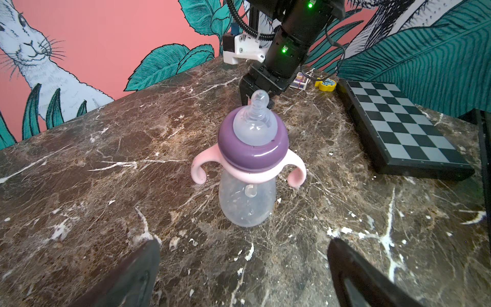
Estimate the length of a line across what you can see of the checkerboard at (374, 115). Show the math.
Physical size ~ 29.0 cm
Endpoints: (341, 79), (433, 177)
Size in the image = sqrt((433 - 341)**2 + (177 - 79)**2) = 134 px
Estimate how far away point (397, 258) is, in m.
0.227
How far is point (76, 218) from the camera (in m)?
0.248
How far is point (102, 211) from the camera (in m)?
0.255
